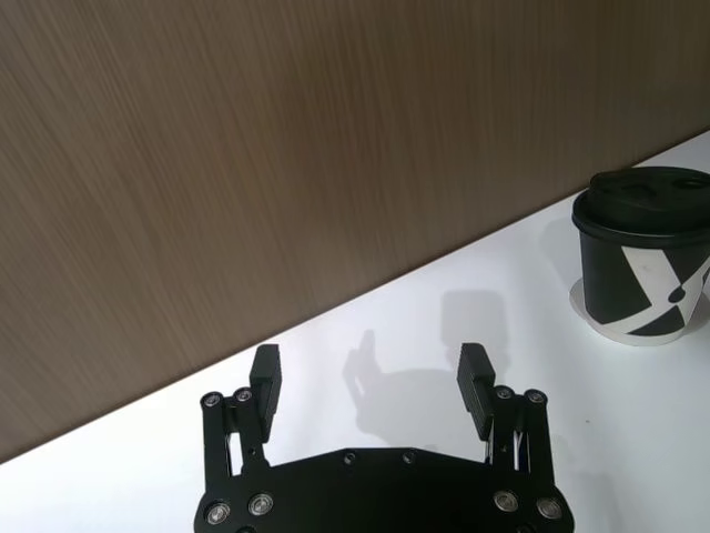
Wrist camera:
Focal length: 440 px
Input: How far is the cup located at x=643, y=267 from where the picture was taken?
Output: The cup located at x=643, y=267 is at a depth of 26.1 centimetres.
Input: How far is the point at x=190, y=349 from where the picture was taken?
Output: The point at x=190, y=349 is at a depth of 37.5 centimetres.
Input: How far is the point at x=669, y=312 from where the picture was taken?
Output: The point at x=669, y=312 is at a depth of 27.8 centimetres.
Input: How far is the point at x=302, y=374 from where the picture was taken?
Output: The point at x=302, y=374 is at a depth of 31.1 centimetres.
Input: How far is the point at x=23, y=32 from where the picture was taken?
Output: The point at x=23, y=32 is at a depth of 25.1 centimetres.
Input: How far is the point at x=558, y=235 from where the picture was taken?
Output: The point at x=558, y=235 is at a depth of 40.5 centimetres.
